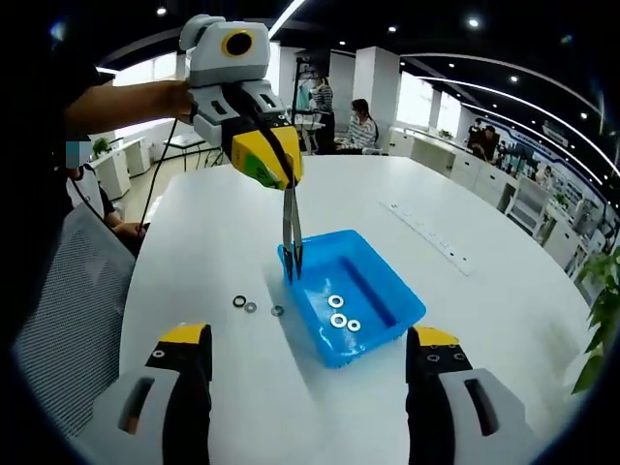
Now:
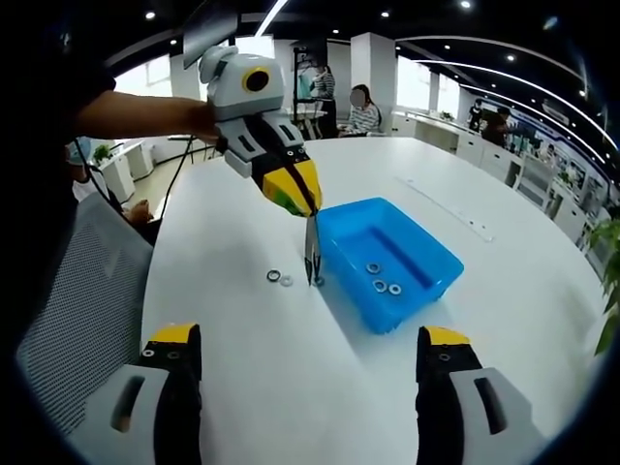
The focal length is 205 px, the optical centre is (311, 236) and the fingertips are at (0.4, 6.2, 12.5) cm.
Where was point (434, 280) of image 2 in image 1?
[396, 319]
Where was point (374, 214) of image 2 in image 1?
[345, 246]
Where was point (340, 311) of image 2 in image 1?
[298, 343]
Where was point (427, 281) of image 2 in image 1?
[390, 319]
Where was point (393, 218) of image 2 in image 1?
[363, 252]
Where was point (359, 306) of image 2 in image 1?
[315, 340]
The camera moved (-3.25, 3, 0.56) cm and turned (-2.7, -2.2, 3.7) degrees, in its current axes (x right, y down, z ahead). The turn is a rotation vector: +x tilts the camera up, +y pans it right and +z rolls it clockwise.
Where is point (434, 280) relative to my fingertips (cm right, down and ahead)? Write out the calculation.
Same point in image 1: (396, 319)
Lens distortion: too large to triangulate
Estimated depth ≈ 22.3 cm
Right of the camera ≈ 15.7 cm
Down from the camera ≈ 5.5 cm
Offset = (right, down, depth) - fingertips = (15.7, 5.5, 22.3) - (0.4, 6.2, 12.5) = (15.3, -0.7, 9.8) cm
If I closed now, would that point be between the fingertips? no
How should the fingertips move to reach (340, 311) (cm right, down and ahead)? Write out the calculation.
Same point in image 1: (298, 343)
Lens distortion: too large to triangulate
Estimated depth ≈ 21.1 cm
Right of the camera ≈ 3.2 cm
Down from the camera ≈ 8.1 cm
Offset = (right, down, depth) - fingertips = (3.2, 8.1, 21.1) - (0.4, 6.2, 12.5) = (2.8, 1.9, 8.6) cm
If I closed now, would that point be between the fingertips? no
